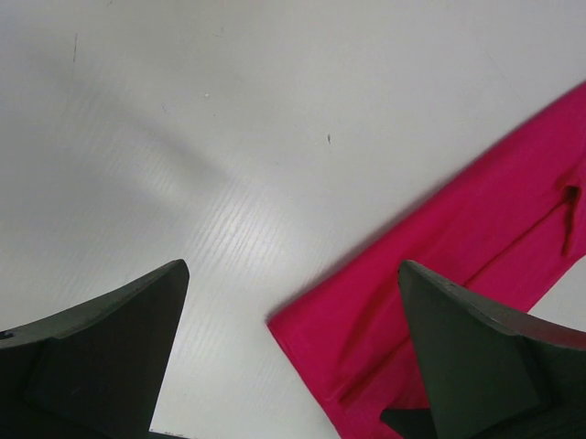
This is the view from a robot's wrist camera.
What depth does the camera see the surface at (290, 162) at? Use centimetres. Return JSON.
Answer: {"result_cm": 29}
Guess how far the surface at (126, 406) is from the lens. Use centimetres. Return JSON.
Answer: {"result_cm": 10}
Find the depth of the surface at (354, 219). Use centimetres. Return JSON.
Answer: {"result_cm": 33}
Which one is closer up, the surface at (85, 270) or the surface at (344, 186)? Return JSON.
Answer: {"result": "surface at (85, 270)"}
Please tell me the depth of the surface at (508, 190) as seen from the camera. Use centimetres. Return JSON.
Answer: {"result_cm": 41}
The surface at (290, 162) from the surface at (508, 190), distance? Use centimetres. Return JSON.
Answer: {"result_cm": 28}
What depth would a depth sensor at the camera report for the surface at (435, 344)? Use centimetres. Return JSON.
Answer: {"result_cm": 11}
